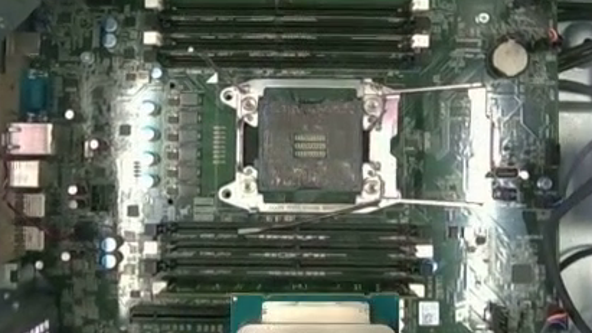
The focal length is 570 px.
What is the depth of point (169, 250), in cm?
31.9
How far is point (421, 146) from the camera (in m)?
0.328
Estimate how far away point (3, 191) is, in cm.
29.9
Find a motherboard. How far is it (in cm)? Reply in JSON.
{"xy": [218, 144], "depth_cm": 32.7}
